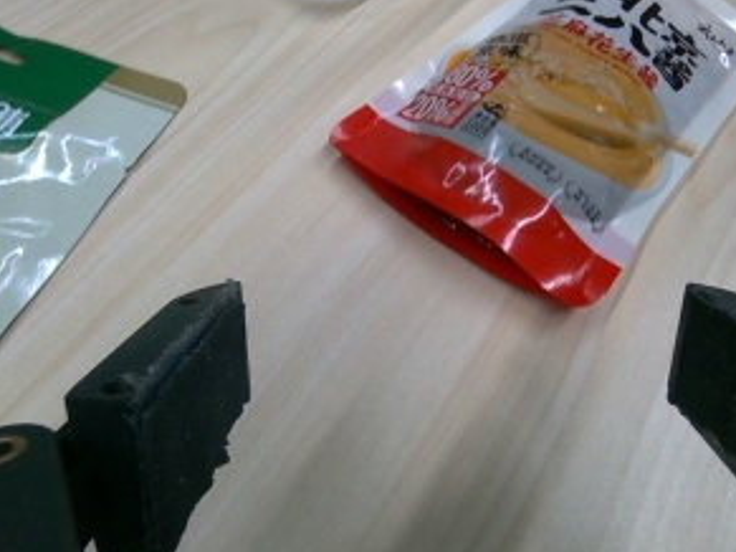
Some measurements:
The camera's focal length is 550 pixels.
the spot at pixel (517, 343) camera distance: 14 cm
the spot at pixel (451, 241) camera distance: 16 cm
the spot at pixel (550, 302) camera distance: 15 cm
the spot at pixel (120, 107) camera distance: 18 cm
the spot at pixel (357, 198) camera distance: 17 cm
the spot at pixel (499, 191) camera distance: 15 cm
